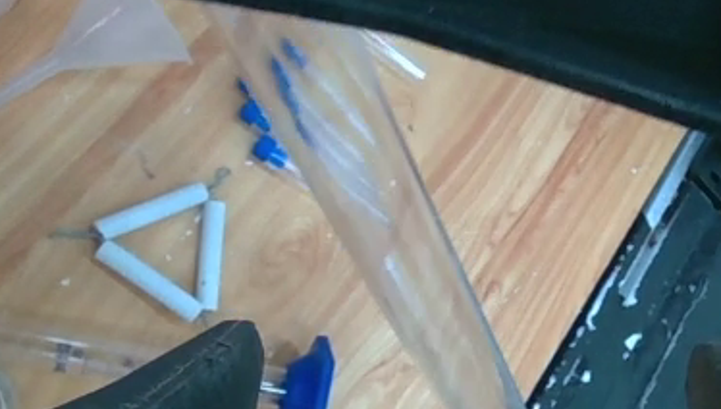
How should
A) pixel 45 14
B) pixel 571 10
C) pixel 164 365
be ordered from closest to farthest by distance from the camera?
1. pixel 571 10
2. pixel 164 365
3. pixel 45 14

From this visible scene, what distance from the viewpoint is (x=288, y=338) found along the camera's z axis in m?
0.440

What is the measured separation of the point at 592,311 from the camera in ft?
1.692

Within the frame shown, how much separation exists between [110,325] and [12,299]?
43 millimetres

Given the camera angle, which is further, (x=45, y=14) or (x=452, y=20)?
(x=45, y=14)

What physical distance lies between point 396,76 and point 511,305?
0.152 meters

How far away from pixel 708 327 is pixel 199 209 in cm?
34.6

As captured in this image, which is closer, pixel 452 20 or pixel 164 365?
pixel 452 20

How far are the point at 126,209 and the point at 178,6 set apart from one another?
11.1 centimetres

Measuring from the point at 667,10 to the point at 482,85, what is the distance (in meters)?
0.424

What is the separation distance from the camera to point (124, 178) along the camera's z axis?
42.5cm

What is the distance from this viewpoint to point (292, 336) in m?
0.440

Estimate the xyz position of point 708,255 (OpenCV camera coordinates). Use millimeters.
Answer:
(244, 35, 557)

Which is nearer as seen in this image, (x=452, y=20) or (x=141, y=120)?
(x=452, y=20)

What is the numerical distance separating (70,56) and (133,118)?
4.1 cm

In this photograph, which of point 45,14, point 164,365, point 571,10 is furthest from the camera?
point 45,14

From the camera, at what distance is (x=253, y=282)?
43.8 cm

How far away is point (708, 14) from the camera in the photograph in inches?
3.76

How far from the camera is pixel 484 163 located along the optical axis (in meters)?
0.505

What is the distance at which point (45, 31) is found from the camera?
1.400 feet

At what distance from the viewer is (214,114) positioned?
1.471ft

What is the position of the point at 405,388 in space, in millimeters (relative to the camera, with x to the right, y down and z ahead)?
(26, 102, 457)

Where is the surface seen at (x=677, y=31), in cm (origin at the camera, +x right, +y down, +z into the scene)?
(3.8, -2.1, 9.8)
